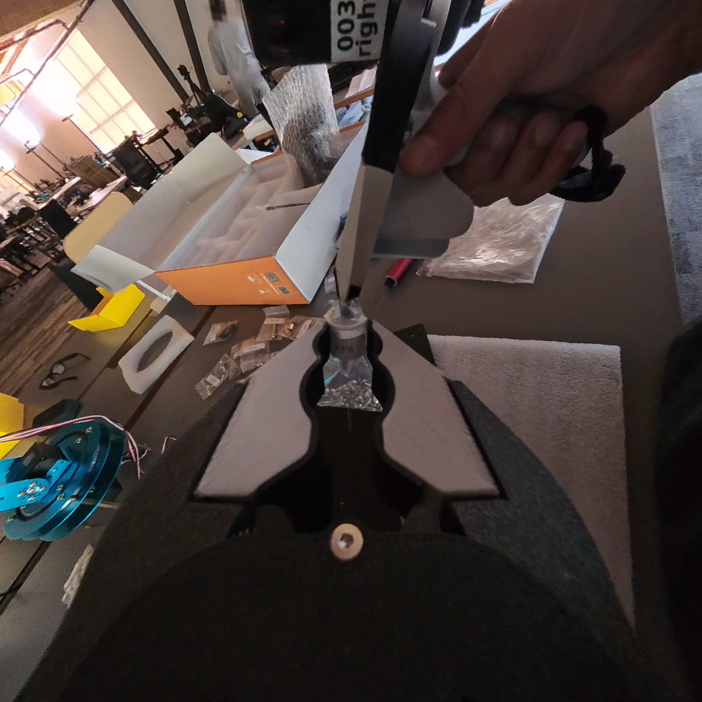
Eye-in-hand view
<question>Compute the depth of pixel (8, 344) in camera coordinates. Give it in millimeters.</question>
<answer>It's roughly 4402 millimeters from the lens.</answer>
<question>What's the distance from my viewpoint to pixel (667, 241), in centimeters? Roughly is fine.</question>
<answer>Around 26 centimeters.</answer>
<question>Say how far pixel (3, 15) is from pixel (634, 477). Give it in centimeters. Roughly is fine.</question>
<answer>It comes to 849 centimeters.</answer>
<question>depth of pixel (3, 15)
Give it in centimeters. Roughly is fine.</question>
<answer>Estimated at 438 centimeters.</answer>
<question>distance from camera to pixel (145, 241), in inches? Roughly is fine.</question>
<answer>It's about 29 inches away.</answer>
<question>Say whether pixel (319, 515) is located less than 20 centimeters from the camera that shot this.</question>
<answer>No</answer>
